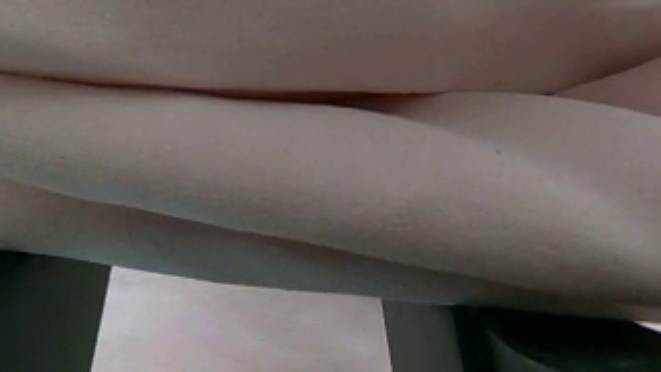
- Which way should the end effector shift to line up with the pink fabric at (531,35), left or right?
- right
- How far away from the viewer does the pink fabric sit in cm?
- approximately 9.5 cm
